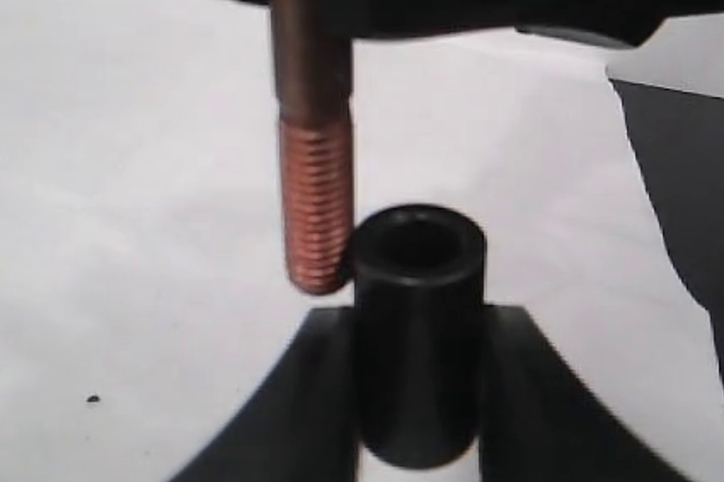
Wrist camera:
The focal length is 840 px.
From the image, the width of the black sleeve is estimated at 17 mm.
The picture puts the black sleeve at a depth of 106 mm.
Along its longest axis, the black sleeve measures 35 mm.
